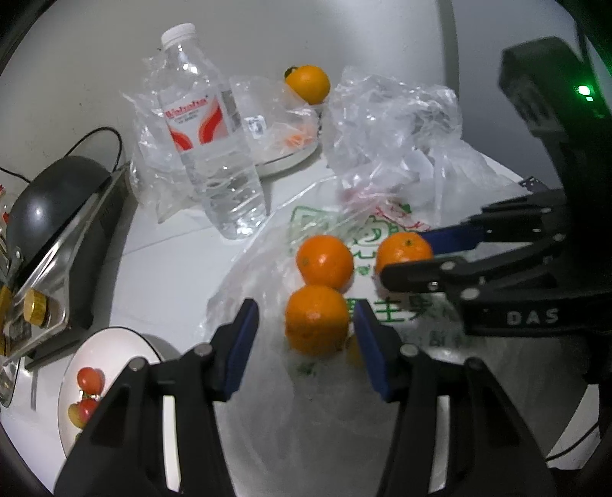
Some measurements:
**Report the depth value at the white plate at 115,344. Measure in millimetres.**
~142 mm

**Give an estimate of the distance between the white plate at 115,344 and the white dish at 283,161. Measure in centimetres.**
~29.1 cm

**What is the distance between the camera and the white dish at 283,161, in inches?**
~11.8 in

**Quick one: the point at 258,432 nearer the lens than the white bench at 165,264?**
Yes

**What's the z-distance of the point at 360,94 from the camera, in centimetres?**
~18.0 cm

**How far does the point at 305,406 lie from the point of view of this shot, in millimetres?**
~121 mm

